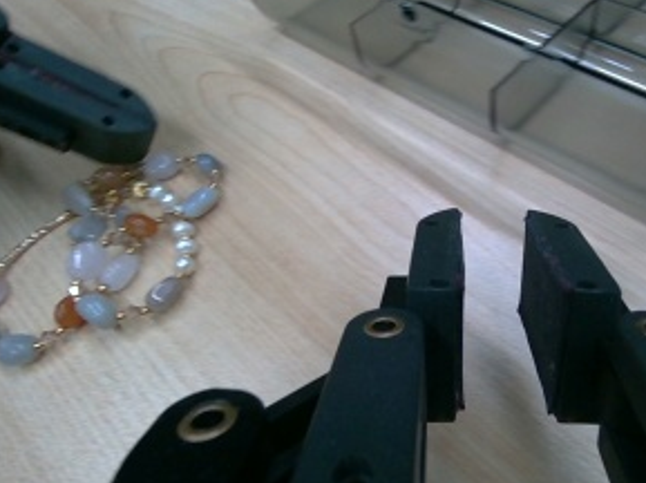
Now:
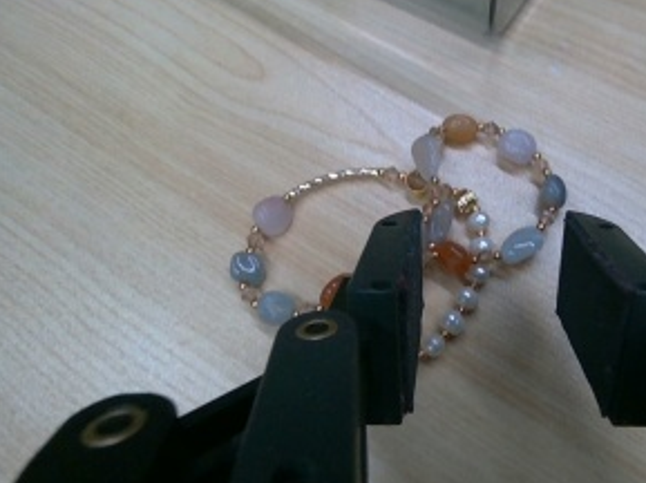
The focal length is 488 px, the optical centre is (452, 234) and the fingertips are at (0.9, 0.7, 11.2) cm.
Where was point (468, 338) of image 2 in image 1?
out of view
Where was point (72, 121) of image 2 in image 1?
[240, 265]
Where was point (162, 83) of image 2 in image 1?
[326, 236]
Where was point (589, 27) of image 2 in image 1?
out of view
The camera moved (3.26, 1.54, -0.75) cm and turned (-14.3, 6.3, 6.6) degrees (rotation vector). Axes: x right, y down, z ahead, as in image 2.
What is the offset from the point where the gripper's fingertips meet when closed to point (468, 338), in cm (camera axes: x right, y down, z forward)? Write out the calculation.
Match in image 1: out of view, so can't triangulate
Depth by eye ≈ 11.8 cm
Right of the camera = (x - centre x) · depth / focal length = (468 - 452) · 11.8 / 488 = 0.4 cm
Down from the camera = (y - centre y) · depth / focal length = (338 - 234) · 11.8 / 488 = 2.5 cm
From the fingertips = (right, down, depth) - fingertips = (0.4, 2.5, 11.8) - (0.9, 0.7, 11.2) = (-0.5, 1.8, 0.6) cm
Would the fingertips close on that exact spot? no
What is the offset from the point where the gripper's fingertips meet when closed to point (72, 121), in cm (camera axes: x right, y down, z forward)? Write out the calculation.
Match in image 1: (240, 265)
Lens distortion: small
Corrected for the turn = (240, 265) rotated by (14.3, -6.3, -6.6) degrees = (168, 170)
Parallax in x = 168 - 72 = 96 px
Pixels from centre = 168 - 452 = -284 px
Depth = (focal length · move right - pixels from centre · move ahead) / parallax = (488 · 3.26 - (-284) · (-0.75)) / 96 = (1590.88 - 213) / 96 = 1377.88 / 96 = 14.4 cm
Right of the camera ≈ -11.4 cm
Down from the camera ≈ -3.4 cm
From the fingertips = (right, down, depth) - fingertips = (-11.4, -3.4, 14.4) - (0.9, 0.7, 11.2) = (-12.3, -4.1, 3.2) cm
Would the fingertips close on that exact spot? no
